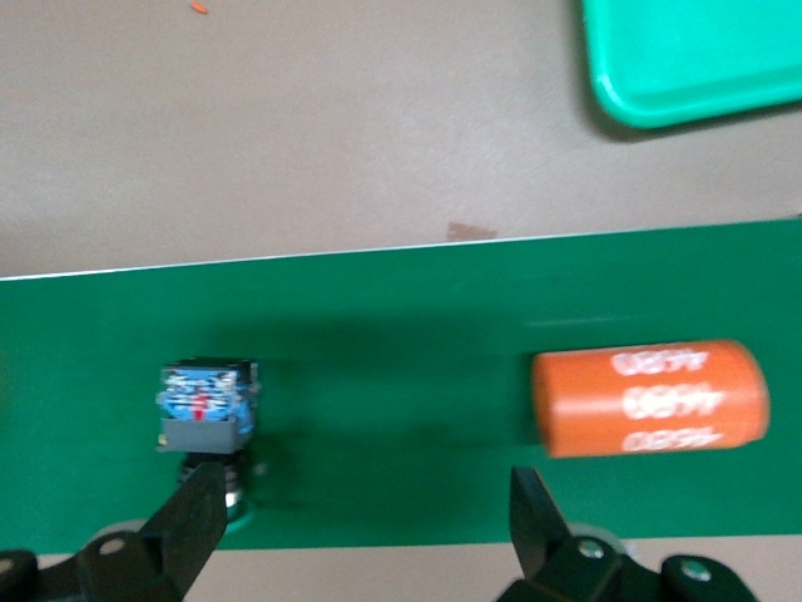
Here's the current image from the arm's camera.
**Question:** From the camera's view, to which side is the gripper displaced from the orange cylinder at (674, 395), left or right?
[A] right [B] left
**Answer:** [B]

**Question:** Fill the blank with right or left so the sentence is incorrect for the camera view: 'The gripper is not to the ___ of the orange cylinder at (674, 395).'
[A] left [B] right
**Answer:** [A]

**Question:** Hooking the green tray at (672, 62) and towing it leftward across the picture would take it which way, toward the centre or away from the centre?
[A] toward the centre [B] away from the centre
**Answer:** [A]

